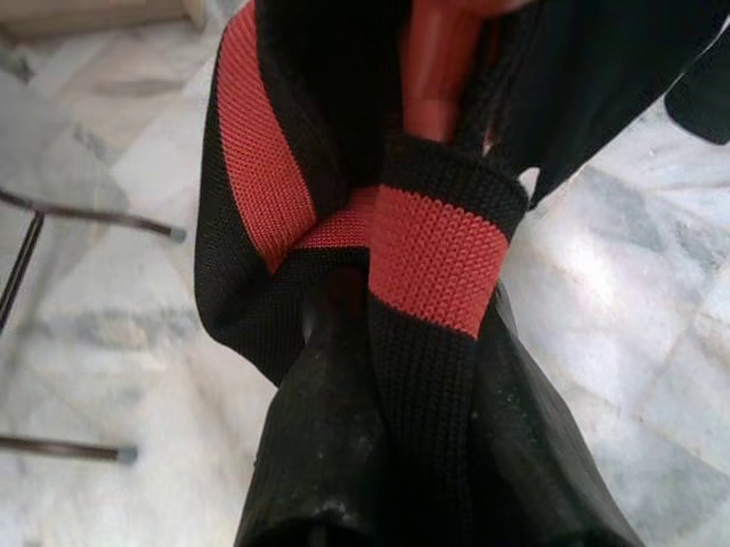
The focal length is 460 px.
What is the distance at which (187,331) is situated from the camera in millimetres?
782

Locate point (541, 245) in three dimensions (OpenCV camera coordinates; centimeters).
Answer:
(28.9, -5.4, 74.7)

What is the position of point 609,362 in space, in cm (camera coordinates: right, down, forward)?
(35.8, 12.3, 66.4)

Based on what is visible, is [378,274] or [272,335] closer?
[378,274]

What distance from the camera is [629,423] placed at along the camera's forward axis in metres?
0.631

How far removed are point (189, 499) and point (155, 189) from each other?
0.575 meters

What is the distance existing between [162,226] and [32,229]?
7.83 inches

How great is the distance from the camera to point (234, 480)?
0.682 meters

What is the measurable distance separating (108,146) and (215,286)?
1051 mm

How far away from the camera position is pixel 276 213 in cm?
9.1

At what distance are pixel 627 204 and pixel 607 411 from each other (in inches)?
13.54

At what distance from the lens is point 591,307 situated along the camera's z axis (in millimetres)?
698

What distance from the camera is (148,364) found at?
77.5 cm

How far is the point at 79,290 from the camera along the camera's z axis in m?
0.852

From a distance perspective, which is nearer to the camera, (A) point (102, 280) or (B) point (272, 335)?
(B) point (272, 335)

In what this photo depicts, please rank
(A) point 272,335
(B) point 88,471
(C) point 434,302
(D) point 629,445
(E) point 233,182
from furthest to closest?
(B) point 88,471 → (D) point 629,445 → (A) point 272,335 → (E) point 233,182 → (C) point 434,302

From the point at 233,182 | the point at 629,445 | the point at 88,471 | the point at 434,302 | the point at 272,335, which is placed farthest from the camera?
the point at 88,471

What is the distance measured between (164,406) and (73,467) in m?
0.185

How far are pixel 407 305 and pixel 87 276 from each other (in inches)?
37.81

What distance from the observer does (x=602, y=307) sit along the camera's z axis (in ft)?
2.282

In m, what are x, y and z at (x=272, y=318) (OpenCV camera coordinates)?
(-0.021, 0.009, 0.105)

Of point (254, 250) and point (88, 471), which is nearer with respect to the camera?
point (254, 250)

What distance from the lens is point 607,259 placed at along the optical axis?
2.371 ft
